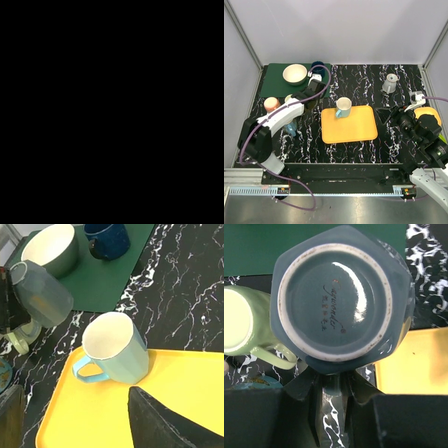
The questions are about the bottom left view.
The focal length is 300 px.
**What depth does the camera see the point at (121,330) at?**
427 millimeters

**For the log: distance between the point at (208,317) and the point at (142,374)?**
153 millimeters

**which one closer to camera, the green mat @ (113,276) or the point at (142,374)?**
the point at (142,374)

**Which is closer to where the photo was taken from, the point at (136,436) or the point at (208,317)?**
the point at (136,436)

